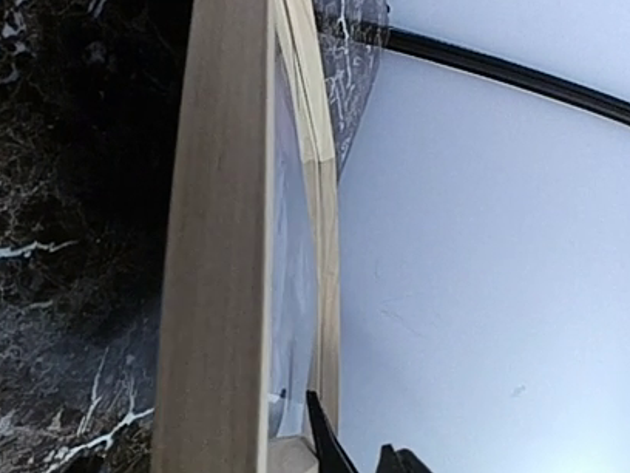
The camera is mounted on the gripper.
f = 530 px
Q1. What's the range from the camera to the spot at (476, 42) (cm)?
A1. Around 84.0cm

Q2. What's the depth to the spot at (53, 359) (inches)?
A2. Around 10.5in

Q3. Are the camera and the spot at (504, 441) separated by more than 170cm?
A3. No

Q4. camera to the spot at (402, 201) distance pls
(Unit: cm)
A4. Around 87.7cm

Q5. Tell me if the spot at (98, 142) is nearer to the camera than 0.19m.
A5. No

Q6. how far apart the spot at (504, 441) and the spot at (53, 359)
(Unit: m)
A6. Around 0.745m

